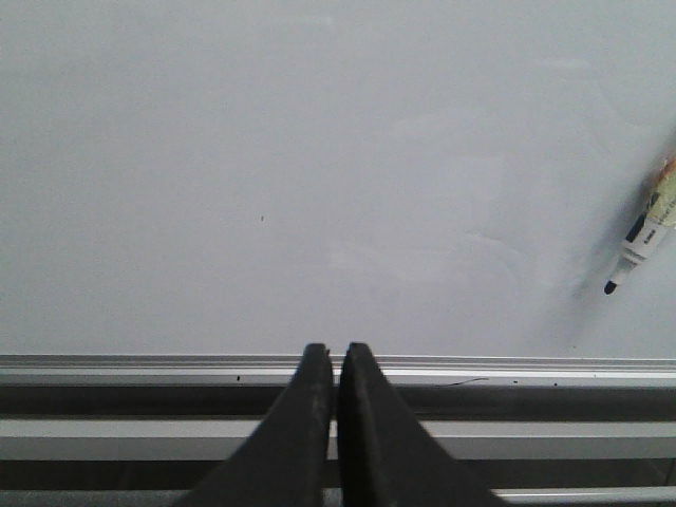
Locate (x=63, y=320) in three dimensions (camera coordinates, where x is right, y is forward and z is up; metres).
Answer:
(-0.152, 0.291, -0.049)

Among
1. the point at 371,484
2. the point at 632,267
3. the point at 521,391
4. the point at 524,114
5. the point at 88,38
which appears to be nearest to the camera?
the point at 371,484

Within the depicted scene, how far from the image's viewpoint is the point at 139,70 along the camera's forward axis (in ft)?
0.810

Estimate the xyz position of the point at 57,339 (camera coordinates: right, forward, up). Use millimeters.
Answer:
(-158, 296, -60)

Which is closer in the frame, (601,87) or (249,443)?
(249,443)

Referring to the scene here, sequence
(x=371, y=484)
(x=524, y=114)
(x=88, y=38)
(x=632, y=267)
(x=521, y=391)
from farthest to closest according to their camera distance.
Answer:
(x=521, y=391)
(x=632, y=267)
(x=524, y=114)
(x=88, y=38)
(x=371, y=484)

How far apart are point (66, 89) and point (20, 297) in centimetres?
11.8

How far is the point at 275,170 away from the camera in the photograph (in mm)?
266

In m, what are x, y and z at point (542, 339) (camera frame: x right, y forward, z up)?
(0.121, 0.313, -0.064)

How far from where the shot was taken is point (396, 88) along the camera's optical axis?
25.5 centimetres

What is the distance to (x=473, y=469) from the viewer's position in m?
0.352

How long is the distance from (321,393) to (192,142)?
19.8 centimetres

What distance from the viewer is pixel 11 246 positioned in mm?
275

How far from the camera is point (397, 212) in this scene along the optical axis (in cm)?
27.8

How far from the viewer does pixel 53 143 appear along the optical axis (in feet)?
0.842

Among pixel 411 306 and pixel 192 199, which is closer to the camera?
pixel 192 199

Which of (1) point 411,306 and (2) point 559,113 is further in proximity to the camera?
(1) point 411,306

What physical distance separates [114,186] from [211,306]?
8.2 cm

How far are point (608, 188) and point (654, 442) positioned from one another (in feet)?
0.598

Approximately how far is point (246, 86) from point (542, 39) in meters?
0.143

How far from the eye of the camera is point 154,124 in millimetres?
255

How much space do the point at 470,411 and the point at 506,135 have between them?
178mm

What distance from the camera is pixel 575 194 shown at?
0.918 ft
